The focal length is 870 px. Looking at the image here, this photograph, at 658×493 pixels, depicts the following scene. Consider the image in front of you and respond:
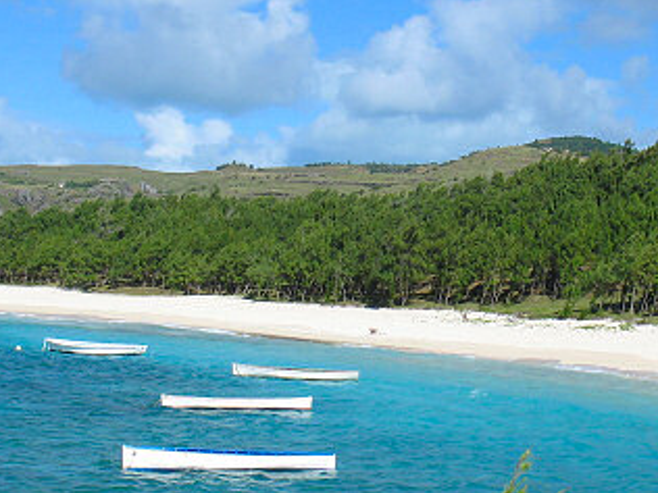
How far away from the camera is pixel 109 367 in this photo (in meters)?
48.5

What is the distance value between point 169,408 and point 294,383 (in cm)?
895

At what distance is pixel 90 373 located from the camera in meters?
46.2

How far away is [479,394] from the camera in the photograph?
4056 cm

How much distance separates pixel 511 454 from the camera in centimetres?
2889

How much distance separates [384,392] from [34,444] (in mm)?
17192

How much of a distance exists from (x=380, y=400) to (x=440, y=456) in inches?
416

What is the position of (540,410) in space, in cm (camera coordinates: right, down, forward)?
(901, 702, 3634)

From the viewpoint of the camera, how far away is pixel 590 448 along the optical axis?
2942cm

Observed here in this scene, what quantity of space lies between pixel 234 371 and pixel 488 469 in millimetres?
21148

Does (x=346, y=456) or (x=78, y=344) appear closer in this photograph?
(x=346, y=456)

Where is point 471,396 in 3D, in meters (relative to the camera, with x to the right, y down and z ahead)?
(6.67, 7.02, 40.06)

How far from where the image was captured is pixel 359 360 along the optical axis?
5260 cm

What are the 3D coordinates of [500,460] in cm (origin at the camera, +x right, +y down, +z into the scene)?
(566, 707, 2809)

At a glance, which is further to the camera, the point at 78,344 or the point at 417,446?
the point at 78,344

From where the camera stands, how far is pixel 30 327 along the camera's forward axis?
72507 mm

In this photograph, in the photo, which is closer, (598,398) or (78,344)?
(598,398)

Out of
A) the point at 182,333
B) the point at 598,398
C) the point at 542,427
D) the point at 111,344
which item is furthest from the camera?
the point at 182,333

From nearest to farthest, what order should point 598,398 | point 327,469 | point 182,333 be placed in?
point 327,469 → point 598,398 → point 182,333

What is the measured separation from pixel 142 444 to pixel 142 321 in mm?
48154

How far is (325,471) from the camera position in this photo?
85.8ft

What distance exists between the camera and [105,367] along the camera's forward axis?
160 feet

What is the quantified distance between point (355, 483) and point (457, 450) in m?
5.73
